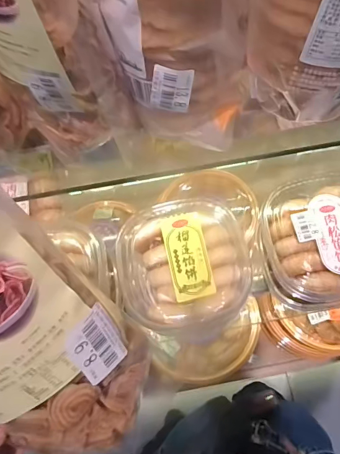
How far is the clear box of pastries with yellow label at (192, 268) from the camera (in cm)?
50.6
